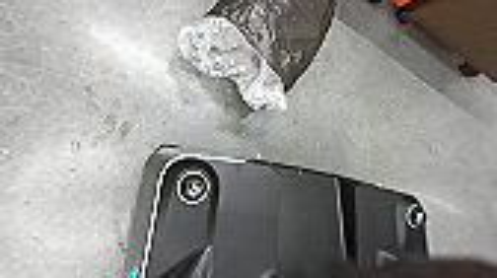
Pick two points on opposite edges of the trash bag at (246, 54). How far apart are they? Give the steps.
Real span ≈ 34.5 cm
Endpoints: (184, 54), (315, 54)
Apparent span = 315 - 184 = 131 px
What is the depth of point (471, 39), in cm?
106.4
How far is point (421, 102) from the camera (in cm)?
118.3
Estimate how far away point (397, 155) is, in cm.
109.2
